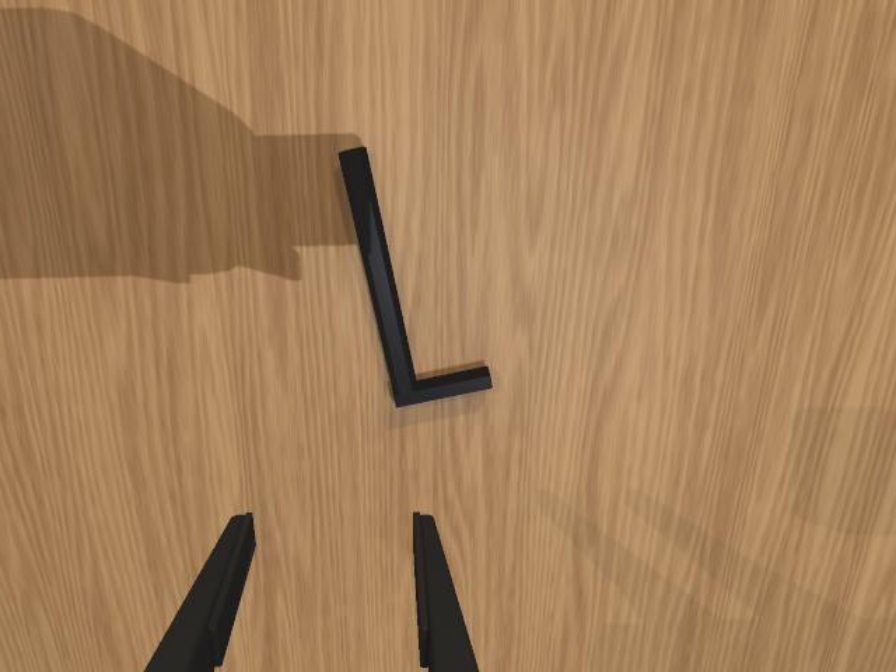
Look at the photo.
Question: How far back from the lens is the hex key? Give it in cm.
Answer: 19.8 centimetres

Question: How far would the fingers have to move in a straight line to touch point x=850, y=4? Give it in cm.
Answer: 20.9 centimetres

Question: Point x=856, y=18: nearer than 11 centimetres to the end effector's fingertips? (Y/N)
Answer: N

